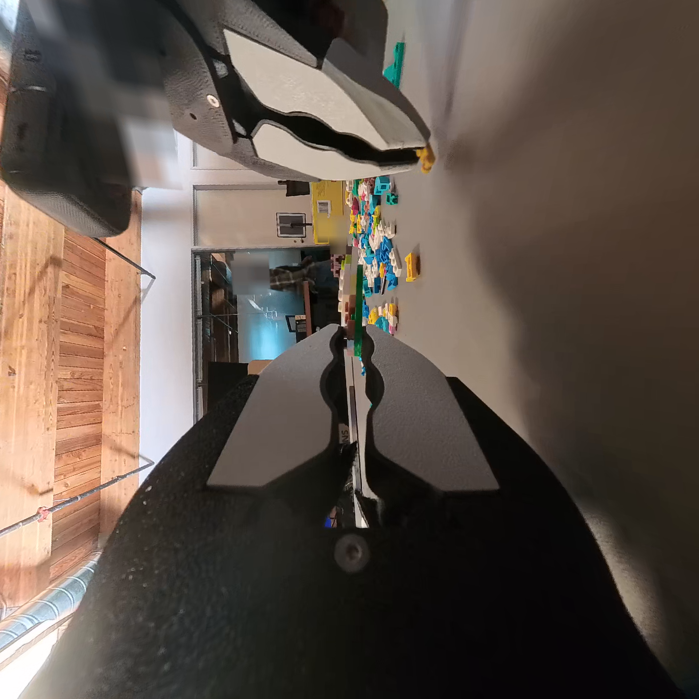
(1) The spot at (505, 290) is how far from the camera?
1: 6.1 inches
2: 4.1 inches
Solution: 2
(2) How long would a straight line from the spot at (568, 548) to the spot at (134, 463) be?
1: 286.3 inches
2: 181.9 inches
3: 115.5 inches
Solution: 2
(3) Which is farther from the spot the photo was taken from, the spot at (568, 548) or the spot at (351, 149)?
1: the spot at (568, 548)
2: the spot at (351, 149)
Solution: 2
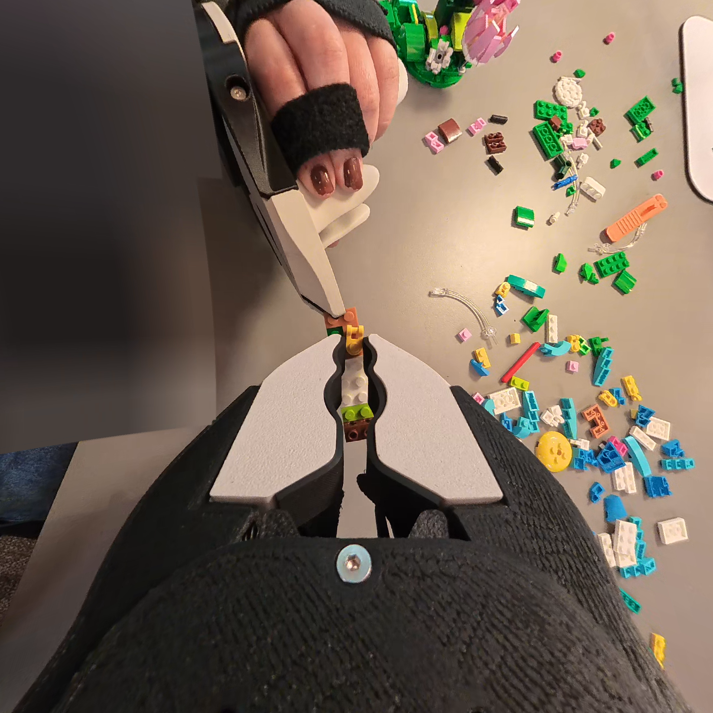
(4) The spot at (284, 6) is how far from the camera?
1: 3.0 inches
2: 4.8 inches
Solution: 2
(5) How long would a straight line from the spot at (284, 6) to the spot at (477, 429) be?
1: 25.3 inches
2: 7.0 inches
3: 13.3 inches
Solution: 2
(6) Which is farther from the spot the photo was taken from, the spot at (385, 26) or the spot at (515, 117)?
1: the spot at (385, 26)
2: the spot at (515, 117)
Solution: 2
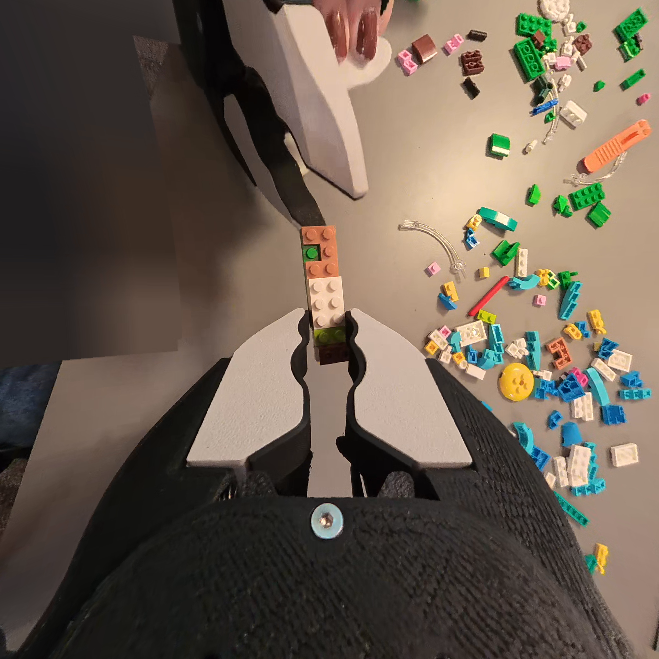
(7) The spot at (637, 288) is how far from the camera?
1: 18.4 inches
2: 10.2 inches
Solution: 2
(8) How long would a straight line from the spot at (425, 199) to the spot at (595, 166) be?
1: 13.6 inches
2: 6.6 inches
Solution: 2
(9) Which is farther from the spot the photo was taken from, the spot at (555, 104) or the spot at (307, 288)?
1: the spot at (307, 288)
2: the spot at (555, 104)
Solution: 2
